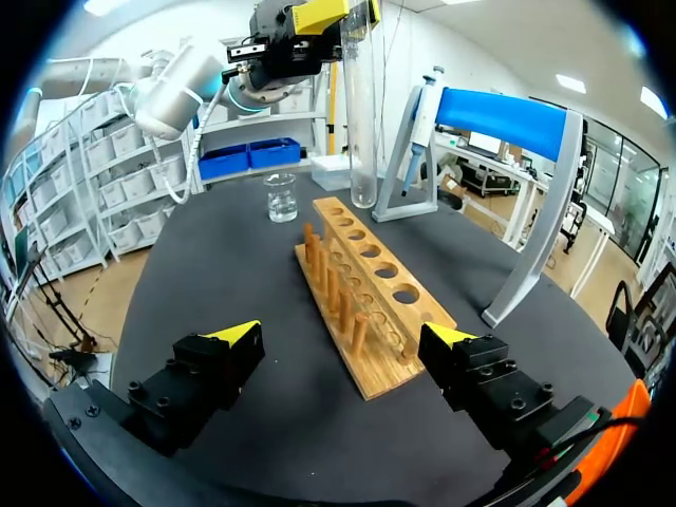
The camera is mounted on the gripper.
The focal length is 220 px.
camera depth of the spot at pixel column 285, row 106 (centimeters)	146.6
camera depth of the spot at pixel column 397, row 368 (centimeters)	18.0
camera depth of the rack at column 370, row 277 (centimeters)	18.2
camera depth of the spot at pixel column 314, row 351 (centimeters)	21.1
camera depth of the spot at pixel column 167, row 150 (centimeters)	152.3
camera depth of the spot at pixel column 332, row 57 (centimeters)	16.8
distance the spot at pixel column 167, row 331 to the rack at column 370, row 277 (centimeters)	26.3
